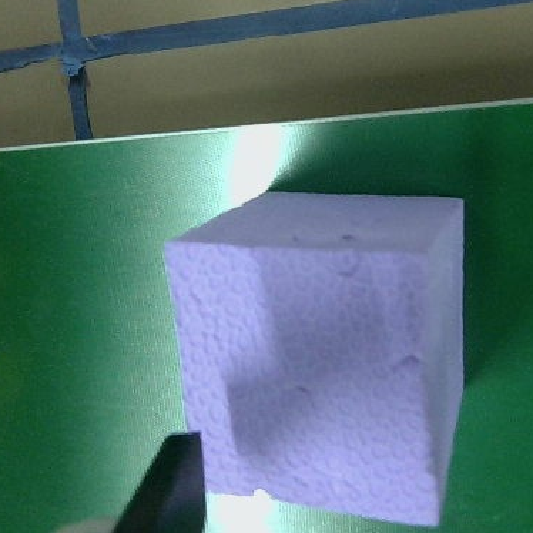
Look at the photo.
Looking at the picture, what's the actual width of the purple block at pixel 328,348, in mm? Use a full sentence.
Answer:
Side to side, the width of the purple block at pixel 328,348 is about 74 millimeters.
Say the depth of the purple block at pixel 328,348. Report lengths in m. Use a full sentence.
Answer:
From where the picture was taken, the purple block at pixel 328,348 is about 0.145 meters away.
